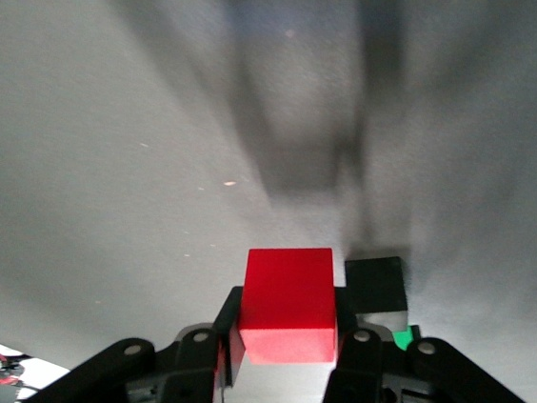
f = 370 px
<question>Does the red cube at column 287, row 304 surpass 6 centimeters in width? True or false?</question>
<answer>False.</answer>
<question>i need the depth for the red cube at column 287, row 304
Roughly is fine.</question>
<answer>It's roughly 13 centimeters from the lens.</answer>
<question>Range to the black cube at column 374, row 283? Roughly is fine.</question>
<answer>It's 21 centimeters away.</answer>
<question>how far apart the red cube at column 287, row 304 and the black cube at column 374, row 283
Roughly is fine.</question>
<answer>Approximately 10 centimeters.</answer>
